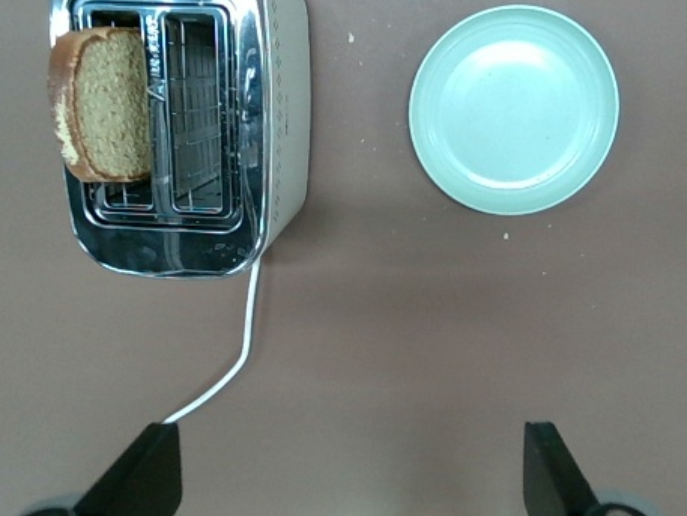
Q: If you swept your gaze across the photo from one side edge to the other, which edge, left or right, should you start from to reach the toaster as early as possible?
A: left
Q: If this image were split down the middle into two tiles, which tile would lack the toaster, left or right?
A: right
